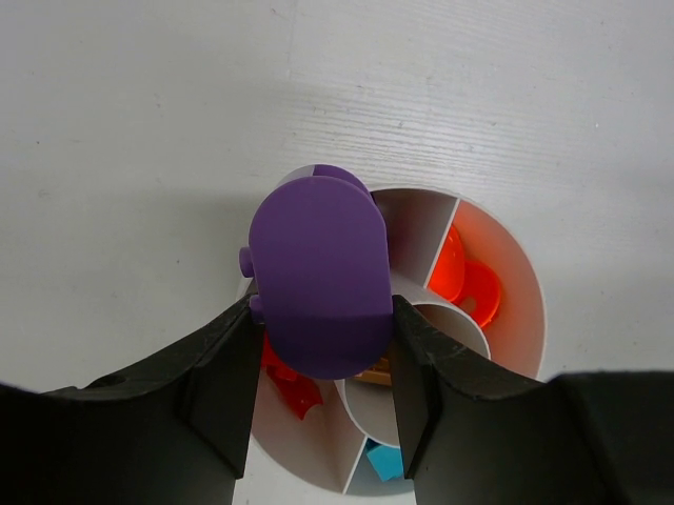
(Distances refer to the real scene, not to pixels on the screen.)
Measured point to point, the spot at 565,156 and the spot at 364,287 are 23.3 cm apart.
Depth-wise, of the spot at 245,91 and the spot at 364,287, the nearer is the spot at 364,287.
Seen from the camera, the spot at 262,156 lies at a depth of 24.6 cm.
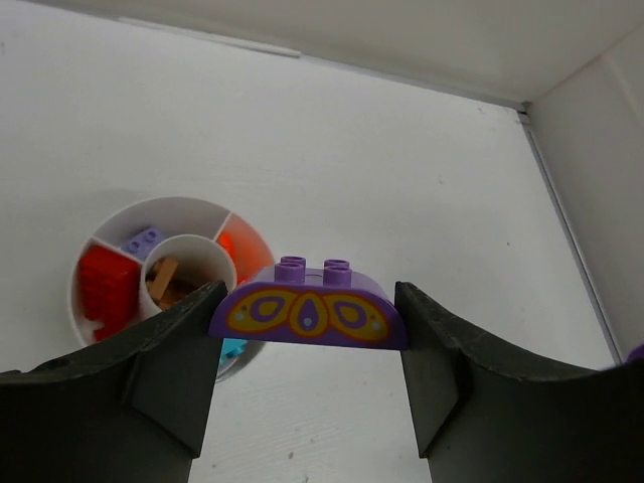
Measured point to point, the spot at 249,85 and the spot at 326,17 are 16.1 cm apart.
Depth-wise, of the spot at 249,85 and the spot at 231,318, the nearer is the spot at 231,318.
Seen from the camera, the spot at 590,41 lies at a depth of 68.4 cm.
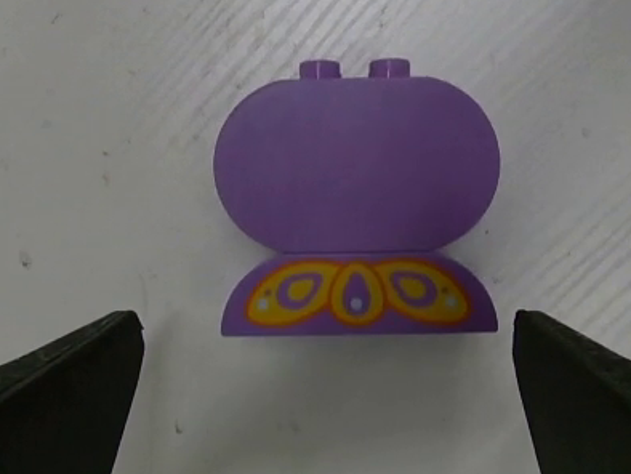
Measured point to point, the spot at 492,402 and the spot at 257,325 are 7.5 cm apart.
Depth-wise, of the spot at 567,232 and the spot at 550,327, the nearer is the spot at 550,327.
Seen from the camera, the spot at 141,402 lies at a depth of 18.0 cm.
